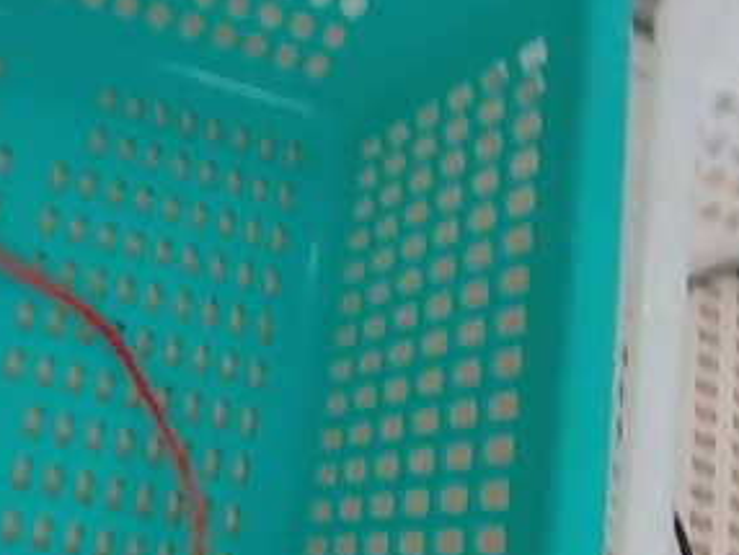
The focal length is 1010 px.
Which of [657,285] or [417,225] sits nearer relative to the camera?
[657,285]

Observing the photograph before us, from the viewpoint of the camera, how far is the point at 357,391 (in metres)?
0.291

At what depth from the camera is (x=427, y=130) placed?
30.2 centimetres

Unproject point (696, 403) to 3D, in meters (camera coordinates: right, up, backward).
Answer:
(0.110, -0.044, -0.367)

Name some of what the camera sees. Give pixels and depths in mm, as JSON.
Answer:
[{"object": "teal basket", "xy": [474, 393], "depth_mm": 250}]

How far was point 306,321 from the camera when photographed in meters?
0.316

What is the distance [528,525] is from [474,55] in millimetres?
135

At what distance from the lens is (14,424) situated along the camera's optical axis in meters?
0.267

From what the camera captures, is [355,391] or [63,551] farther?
[355,391]

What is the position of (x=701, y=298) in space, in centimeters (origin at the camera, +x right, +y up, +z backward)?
(11.6, -0.8, -38.3)

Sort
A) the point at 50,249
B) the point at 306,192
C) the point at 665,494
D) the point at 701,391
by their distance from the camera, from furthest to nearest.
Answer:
1. the point at 701,391
2. the point at 306,192
3. the point at 50,249
4. the point at 665,494

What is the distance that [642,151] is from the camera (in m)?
0.259

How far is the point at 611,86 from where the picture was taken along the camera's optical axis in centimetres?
25.9

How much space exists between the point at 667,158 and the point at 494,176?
0.041 metres

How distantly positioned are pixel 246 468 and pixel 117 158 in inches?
4.04

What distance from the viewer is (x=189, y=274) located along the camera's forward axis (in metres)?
0.305

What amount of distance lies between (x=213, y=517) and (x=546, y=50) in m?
0.154

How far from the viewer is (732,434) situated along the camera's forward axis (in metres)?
0.369
